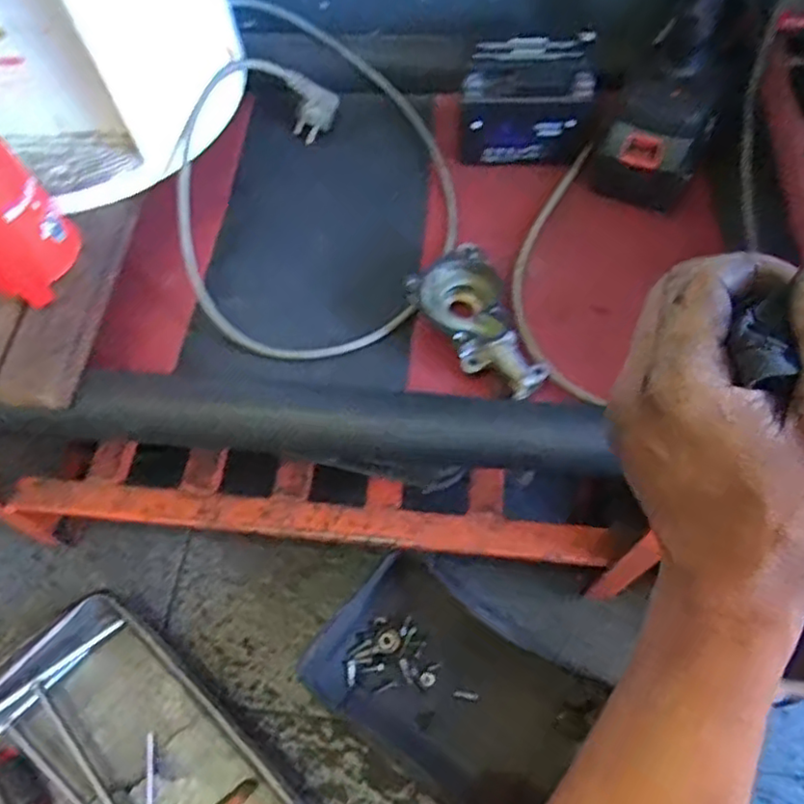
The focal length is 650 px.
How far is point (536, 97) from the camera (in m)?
0.538
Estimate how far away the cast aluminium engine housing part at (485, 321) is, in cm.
48.1
